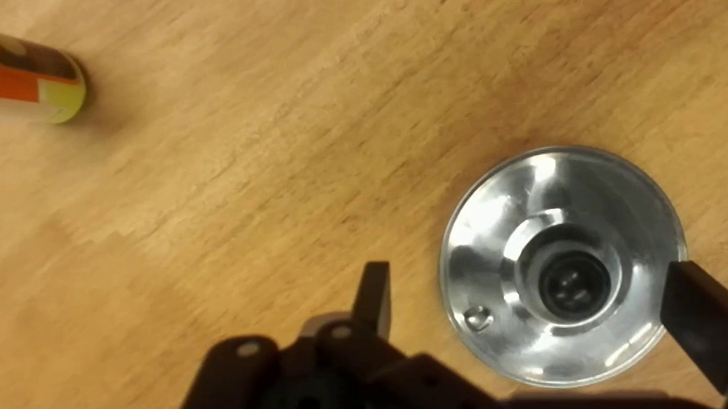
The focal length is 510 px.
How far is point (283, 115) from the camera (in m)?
0.20
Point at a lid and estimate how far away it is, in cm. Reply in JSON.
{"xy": [564, 267], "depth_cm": 18.1}
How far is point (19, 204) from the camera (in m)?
0.21
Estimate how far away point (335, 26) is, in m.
0.20
